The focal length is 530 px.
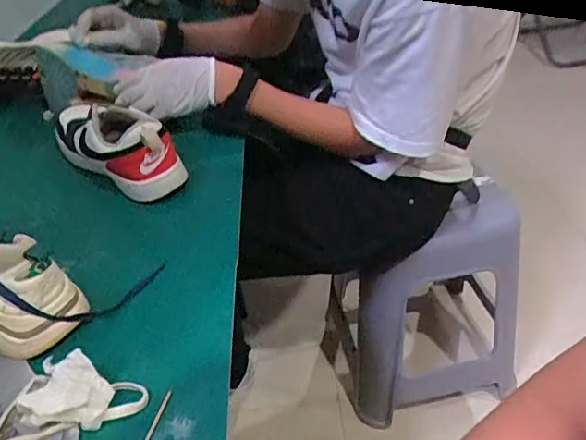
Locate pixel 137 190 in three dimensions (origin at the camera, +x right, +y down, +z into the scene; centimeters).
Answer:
(-19.0, -3.6, 65.3)

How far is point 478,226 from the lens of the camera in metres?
0.991

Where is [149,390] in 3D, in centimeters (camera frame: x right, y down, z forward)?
(-11.7, 13.8, 43.3)

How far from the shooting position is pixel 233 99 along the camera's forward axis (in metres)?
0.764

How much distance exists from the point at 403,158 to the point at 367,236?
0.213 meters

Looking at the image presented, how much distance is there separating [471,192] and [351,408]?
1.877ft

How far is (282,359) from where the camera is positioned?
1359 millimetres

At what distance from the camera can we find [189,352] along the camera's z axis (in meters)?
0.461

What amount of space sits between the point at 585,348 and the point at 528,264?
0.903 metres

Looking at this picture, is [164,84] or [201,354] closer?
[201,354]

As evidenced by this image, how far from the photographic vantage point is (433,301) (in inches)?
55.02

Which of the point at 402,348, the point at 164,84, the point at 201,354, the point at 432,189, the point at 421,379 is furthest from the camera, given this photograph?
the point at 402,348

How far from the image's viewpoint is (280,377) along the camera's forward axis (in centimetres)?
135.6

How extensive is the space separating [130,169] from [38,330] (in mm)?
238

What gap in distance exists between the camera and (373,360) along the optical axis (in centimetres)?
131.2

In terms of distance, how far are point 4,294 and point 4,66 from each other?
2.111 feet

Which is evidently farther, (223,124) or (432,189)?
(432,189)

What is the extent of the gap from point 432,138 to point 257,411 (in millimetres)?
782

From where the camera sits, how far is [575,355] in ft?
1.038

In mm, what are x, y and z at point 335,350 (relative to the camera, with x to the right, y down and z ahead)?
(108, 327, 1336)

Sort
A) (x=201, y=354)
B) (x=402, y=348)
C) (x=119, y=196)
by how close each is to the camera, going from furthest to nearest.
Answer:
1. (x=402, y=348)
2. (x=119, y=196)
3. (x=201, y=354)

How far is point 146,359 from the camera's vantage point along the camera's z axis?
45.4 cm

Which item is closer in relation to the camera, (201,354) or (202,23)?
(201,354)
